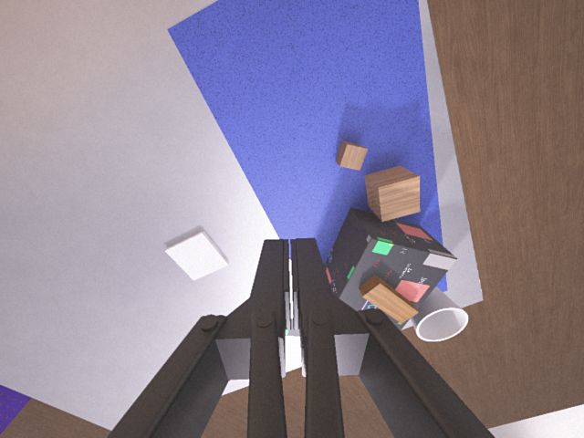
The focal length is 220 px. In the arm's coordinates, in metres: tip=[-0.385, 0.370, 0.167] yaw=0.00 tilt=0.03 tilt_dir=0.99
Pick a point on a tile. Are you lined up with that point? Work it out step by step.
Tile: pixel (197, 255)
Where the gripper would land: (284, 160)
Error right in the image: about -0.138 m
Error up in the image: about -0.139 m
Image right, in the arm's axes = (cos(yaw), sin(yaw)) = (cos(0.00), sin(0.00)) = (1.000, 0.000)
Image up, in the arm's axes = (-sin(yaw), cos(yaw)) = (0.000, 1.000)
Move = error right * image right + error up * image up = -0.138 * (1.000, 0.000) + (-0.139) * (0.000, 1.000) = (-0.138, -0.139) m
Target = tip + move = (-0.385, 0.370) + (-0.138, -0.139) = (-0.523, 0.231) m
Length of the move = sqrt((-0.138)^2 + (-0.139)^2) = 0.196 m
Lined up (within 0.02 m)? 0.196 >= 0.02, so no
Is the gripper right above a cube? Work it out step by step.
Cube: pixel (350, 155)
Where the gripper would land: (284, 160)
Error right in the image: about 0.077 m
Error up in the image: about 0.009 m
Image right, in the arm's axes = (cos(yaw), sin(yaw)) = (cos(0.00), sin(0.00)) = (1.000, 0.000)
Image up, in the arm's axes = (-sin(yaw), cos(yaw)) = (0.000, 1.000)
Move = error right * image right + error up * image up = 0.077 * (1.000, 0.000) + 0.009 * (0.000, 1.000) = (0.077, 0.009) m
Target = tip + move = (-0.385, 0.370) + (0.077, 0.009) = (-0.308, 0.379) m
Length of the move = sqrt(0.077^2 + 0.009^2) = 0.078 m
Lined up (within 0.02 m)? 0.078 >= 0.02, so no
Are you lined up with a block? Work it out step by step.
Block: pixel (388, 299)
Where the gripper would land: (284, 160)
Error right in the image: about 0.120 m
Error up in the image: about -0.151 m
Image right, in the arm's axes = (cos(yaw), sin(yaw)) = (cos(0.00), sin(0.00)) = (1.000, 0.000)
Image up, in the arm's axes = (-sin(yaw), cos(yaw)) = (0.000, 1.000)
Move = error right * image right + error up * image up = 0.120 * (1.000, 0.000) + (-0.151) * (0.000, 1.000) = (0.120, -0.151) m
Target = tip + move = (-0.385, 0.370) + (0.120, -0.151) = (-0.265, 0.219) m
Length of the move = sqrt(0.120^2 + (-0.151)^2) = 0.193 m
Lined up (within 0.02 m)? 0.193 >= 0.02, so no
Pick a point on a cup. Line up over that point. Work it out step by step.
Cup: pixel (440, 320)
Where the gripper would land: (284, 160)
Error right in the image: about 0.239 m
Error up in the image: about -0.248 m
Image right, in the arm's axes = (cos(yaw), sin(yaw)) = (cos(0.00), sin(0.00)) = (1.000, 0.000)
Image up, in the arm's axes = (-sin(yaw), cos(yaw)) = (0.000, 1.000)
Move = error right * image right + error up * image up = 0.239 * (1.000, 0.000) + (-0.248) * (0.000, 1.000) = (0.239, -0.248) m
Target = tip + move = (-0.385, 0.370) + (0.239, -0.248) = (-0.146, 0.122) m
Length of the move = sqrt(0.239^2 + (-0.248)^2) = 0.344 m
Lined up to begin with (within 0.02 m)? 0.344 >= 0.02, so no
